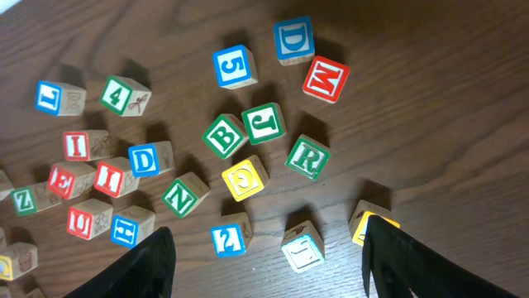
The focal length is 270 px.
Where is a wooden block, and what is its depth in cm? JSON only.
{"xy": [116, 181], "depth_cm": 26.7}
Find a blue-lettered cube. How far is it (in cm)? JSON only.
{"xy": [293, 30], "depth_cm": 21.7}
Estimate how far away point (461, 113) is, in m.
0.227
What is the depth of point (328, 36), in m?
0.241
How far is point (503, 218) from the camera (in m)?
0.229
